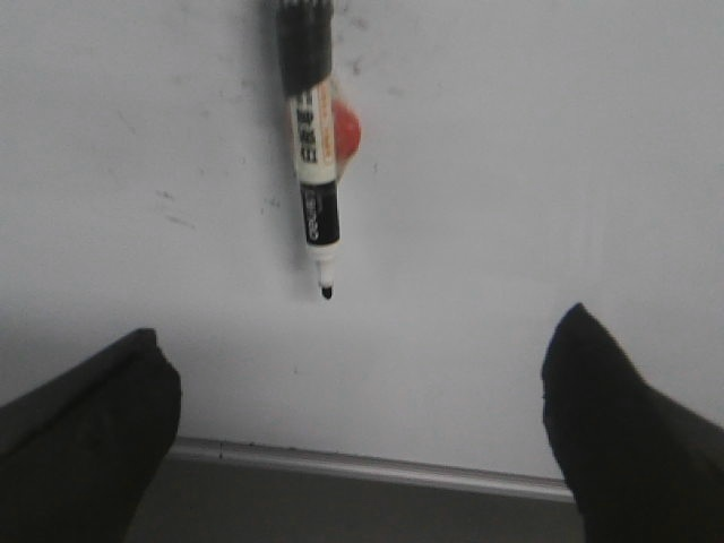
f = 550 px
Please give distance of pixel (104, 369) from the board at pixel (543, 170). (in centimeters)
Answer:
about 20 centimeters
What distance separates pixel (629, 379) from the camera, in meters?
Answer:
about 0.08 meters
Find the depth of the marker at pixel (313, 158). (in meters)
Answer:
about 0.21 meters
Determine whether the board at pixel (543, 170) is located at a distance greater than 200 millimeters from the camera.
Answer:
yes
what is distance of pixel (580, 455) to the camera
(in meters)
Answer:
about 0.09 meters
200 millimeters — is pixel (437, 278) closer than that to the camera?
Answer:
no
